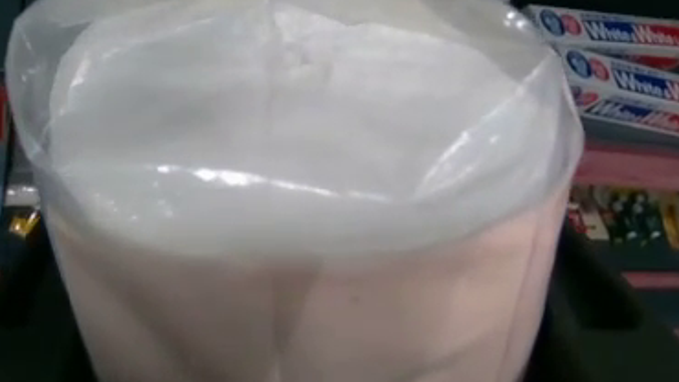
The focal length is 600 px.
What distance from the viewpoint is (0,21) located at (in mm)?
341

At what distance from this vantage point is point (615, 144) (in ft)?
1.876

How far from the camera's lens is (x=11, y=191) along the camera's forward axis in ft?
2.151

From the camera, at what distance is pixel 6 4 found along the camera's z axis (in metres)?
0.346

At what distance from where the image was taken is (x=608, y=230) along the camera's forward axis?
1.125 metres

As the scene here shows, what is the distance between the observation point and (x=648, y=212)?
1184mm

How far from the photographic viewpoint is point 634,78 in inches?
21.58

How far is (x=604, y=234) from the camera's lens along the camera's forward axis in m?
1.117

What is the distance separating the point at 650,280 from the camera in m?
1.151
